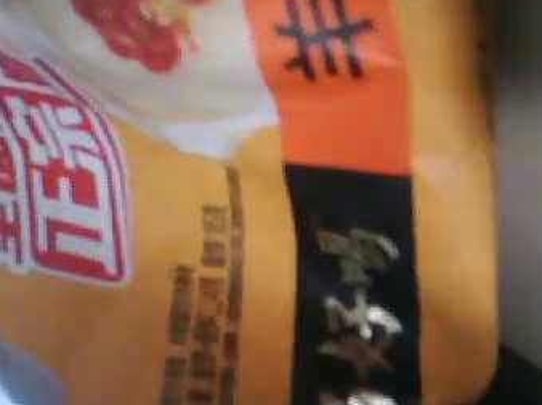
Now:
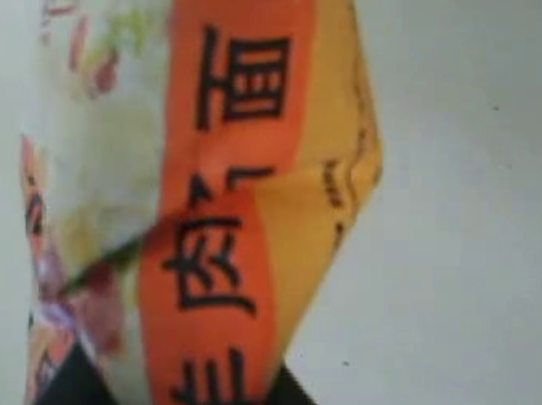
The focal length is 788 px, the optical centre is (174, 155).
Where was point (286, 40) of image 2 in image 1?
moved
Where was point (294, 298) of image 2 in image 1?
moved
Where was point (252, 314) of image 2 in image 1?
moved
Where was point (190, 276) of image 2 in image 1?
moved
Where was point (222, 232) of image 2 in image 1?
moved
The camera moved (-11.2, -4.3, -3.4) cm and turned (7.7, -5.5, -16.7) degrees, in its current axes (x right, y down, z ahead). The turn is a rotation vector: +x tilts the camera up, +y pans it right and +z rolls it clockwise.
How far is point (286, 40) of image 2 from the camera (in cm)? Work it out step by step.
In image 1: it moved, so can't triangulate
Depth ≈ 7.9 cm
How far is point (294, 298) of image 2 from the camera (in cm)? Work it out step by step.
In image 1: it moved, so can't triangulate
Depth ≈ 8.2 cm
